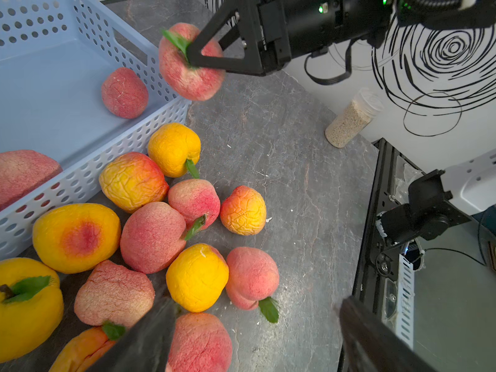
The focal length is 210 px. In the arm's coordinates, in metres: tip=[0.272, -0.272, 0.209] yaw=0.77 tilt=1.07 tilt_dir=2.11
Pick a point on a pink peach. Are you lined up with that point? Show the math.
Pink peach: at (201, 343)
Spot straight below the gripper: (200, 316)
Error right in the picture ≈ 0.000 m
Error up in the picture ≈ -0.021 m
Picture right, in the arm's axes = (cos(yaw), sin(yaw)) = (cos(0.77), sin(0.77)) = (0.718, 0.696)
Picture up, in the arm's axes = (-sin(yaw), cos(yaw)) = (-0.696, 0.718)
Move = error right × picture right + error up × picture up = 0.000 × (0.718, 0.696) + (-0.021) × (-0.696, 0.718) = (0.015, -0.015) m
Goal = tip + move = (0.272, -0.272) + (0.015, -0.015) = (0.287, -0.287) m
Length of the move = √(0.015² + (-0.015)²) = 0.021 m
Lined up (within 0.02 m)? 0.021 ≥ 0.02, so no
